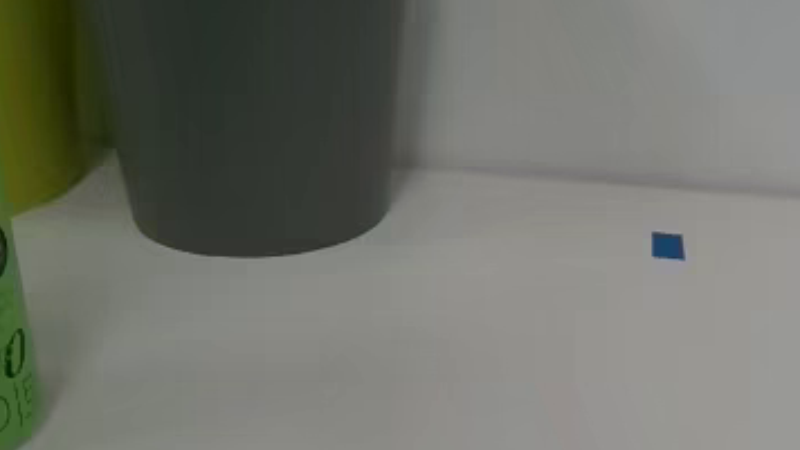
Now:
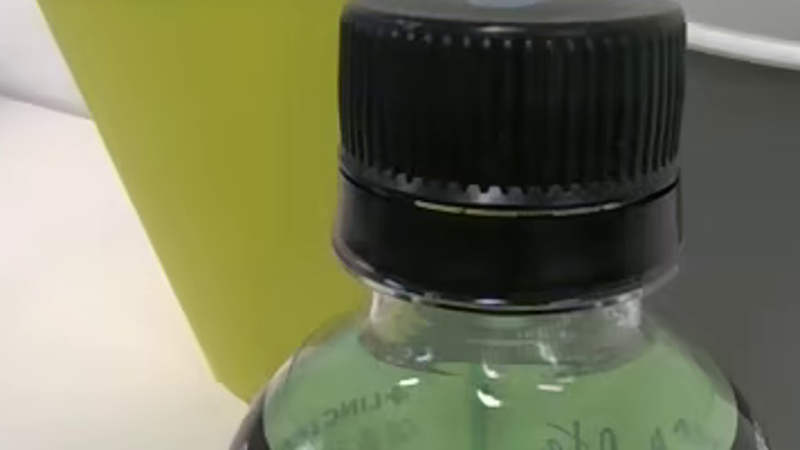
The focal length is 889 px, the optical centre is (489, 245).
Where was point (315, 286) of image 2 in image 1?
out of view
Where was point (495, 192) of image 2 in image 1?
out of view
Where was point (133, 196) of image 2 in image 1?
out of view
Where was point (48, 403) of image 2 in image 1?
out of view
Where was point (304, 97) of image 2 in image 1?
out of view
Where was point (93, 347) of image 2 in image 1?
out of view
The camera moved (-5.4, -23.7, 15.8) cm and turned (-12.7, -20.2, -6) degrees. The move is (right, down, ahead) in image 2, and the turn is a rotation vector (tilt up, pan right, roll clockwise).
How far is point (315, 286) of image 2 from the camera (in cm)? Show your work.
In image 1: out of view, so can't triangulate
Depth: about 34.9 cm
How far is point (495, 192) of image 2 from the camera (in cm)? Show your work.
In image 1: out of view, so can't triangulate
Depth: about 8.1 cm
